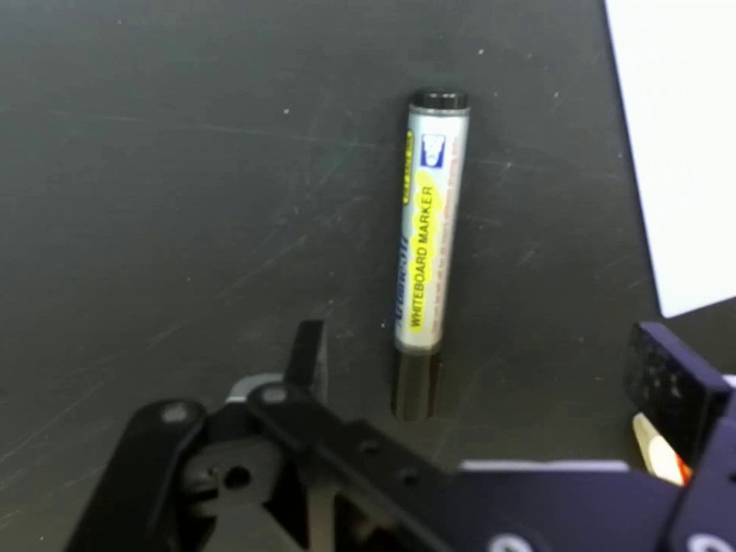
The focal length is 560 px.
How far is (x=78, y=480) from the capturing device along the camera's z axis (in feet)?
0.835

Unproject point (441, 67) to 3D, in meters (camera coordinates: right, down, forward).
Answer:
(0.024, -0.067, 0.181)

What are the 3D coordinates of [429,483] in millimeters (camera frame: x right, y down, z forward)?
(9, 31, 83)

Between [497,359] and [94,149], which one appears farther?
[497,359]

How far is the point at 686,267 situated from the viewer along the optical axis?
0.692ft

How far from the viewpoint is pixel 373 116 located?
187 mm

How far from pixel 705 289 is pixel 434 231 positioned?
11.3 cm

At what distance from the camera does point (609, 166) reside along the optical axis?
195 millimetres

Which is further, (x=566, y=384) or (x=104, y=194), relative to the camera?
(x=566, y=384)

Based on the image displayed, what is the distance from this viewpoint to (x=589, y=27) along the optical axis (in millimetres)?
176

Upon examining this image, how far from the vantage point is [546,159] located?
0.194 meters

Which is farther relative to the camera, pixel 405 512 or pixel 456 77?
pixel 456 77

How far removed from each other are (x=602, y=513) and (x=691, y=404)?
0.057 metres

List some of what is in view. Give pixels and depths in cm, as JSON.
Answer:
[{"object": "dark cap", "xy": [416, 386], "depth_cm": 22.3}, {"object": "barrel", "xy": [434, 225], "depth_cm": 18.6}, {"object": "table", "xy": [111, 192], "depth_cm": 19.7}]

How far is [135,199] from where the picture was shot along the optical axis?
199 millimetres

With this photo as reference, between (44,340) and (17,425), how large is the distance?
0.047m

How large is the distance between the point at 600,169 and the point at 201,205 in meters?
0.141

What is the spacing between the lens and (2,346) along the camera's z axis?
224 mm
